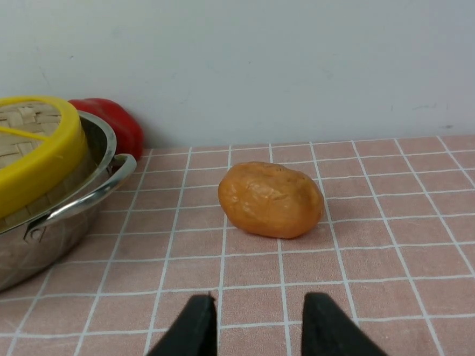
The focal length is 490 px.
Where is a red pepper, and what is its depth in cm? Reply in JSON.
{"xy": [100, 106], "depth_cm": 53.3}
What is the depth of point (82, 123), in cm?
47.1
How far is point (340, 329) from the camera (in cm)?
9.5
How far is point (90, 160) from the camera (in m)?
0.434
